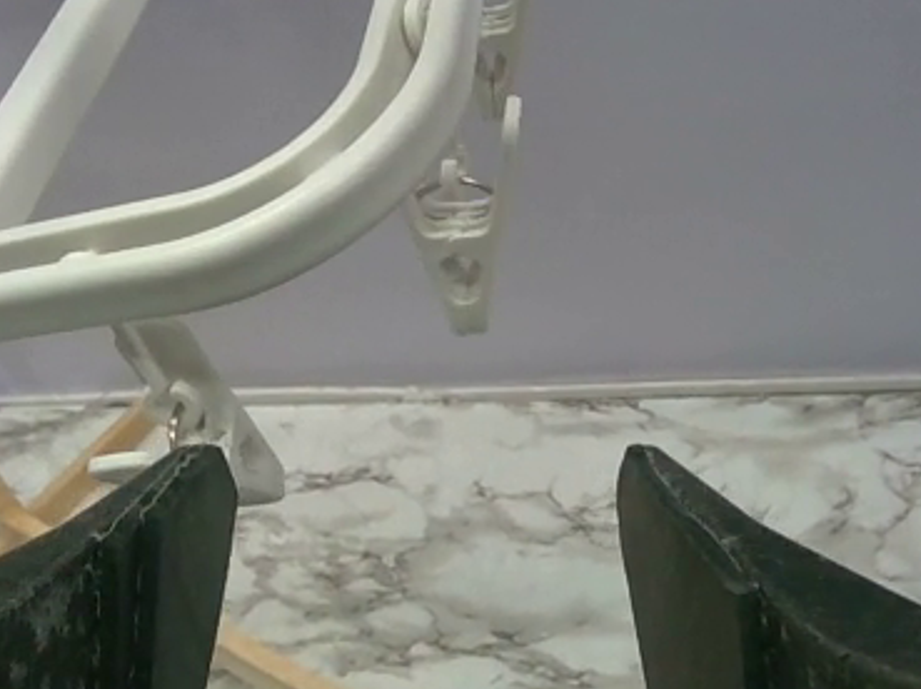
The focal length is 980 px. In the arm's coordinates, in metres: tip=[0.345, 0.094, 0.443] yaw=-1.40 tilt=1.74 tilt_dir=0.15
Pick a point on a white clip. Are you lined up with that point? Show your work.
White clip: at (185, 393)
Spot straight below the gripper: below the picture
Offset right in the picture ~ -0.050 m
Offset up in the picture ~ 0.039 m
Picture right, in the arm's axes = (cos(yaw), sin(yaw)) = (cos(-1.40), sin(-1.40)) = (0.170, -0.985)
Picture up, in the arm's axes = (-sin(yaw), cos(yaw)) = (0.985, 0.170)
Move = offset right * picture right + offset up * picture up = -0.050 * (0.170, -0.985) + 0.039 * (0.985, 0.170) = (0.030, 0.056) m
Goal = tip + move = (0.345, 0.094) + (0.030, 0.056) = (0.375, 0.150) m
Distance to move = sqrt(0.030**2 + 0.056**2) = 0.064 m
Lined up (within 0.02 m)? 0.064 >= 0.02, so no
